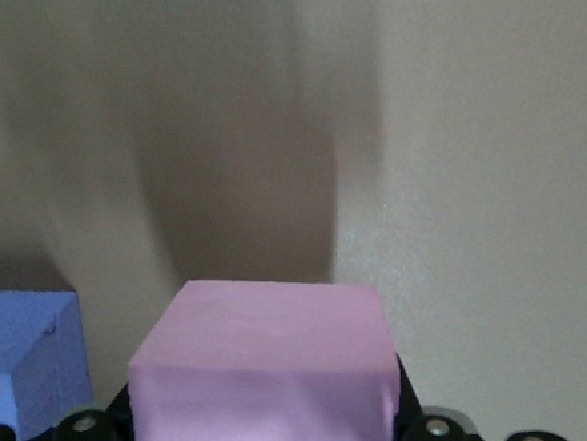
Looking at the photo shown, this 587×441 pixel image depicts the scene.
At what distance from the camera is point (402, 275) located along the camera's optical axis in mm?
228

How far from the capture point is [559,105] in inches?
8.03

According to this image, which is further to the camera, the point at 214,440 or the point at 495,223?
the point at 495,223

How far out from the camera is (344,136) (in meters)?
0.21

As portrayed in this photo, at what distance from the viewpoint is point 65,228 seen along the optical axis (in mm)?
220

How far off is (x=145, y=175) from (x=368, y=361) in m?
0.13

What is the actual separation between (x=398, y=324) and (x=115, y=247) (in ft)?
0.42

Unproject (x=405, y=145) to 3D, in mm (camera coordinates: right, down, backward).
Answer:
(46, -31, -210)

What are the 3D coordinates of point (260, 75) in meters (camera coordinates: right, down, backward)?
(-0.013, -0.057, -0.200)

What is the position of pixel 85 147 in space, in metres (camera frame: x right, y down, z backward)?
(-0.084, -0.030, -0.209)

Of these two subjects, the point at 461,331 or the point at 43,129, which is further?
the point at 461,331

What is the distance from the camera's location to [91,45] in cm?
19.7

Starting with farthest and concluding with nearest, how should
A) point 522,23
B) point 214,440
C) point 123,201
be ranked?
point 123,201
point 522,23
point 214,440

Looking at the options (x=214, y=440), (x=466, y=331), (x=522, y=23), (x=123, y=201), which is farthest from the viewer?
(x=466, y=331)

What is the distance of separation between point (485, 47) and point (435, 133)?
0.126ft

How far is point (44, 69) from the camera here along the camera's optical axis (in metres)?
0.20

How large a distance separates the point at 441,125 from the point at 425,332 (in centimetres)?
9.4

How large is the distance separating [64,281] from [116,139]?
0.225 ft

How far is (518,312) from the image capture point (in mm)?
234

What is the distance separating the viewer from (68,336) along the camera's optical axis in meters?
0.22

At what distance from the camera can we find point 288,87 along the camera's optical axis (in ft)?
0.66

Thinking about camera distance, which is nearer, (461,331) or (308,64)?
(308,64)

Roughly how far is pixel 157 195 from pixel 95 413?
11.1cm
